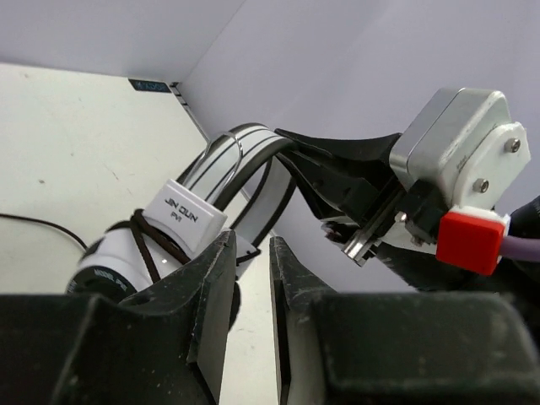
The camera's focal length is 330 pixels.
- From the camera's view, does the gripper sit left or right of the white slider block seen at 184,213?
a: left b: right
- b
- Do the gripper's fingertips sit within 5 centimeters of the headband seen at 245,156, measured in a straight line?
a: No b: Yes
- a
